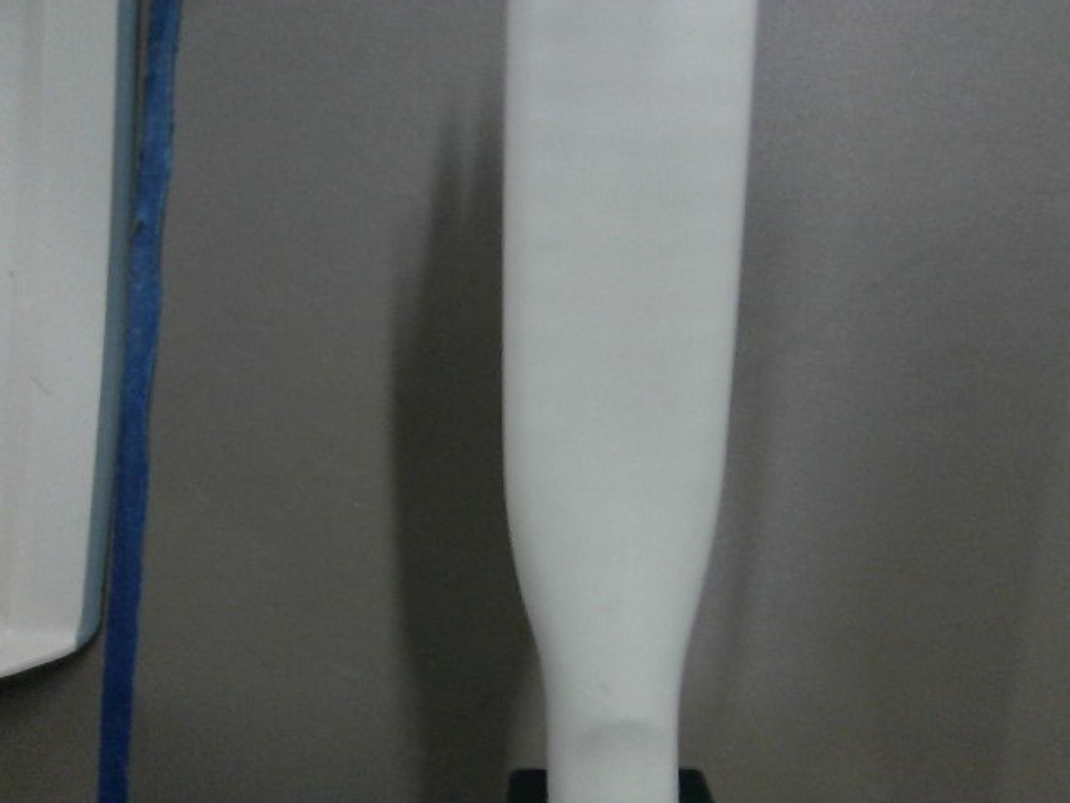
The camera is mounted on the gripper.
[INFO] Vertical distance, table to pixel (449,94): 0.0 inches
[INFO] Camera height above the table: 9.1 inches
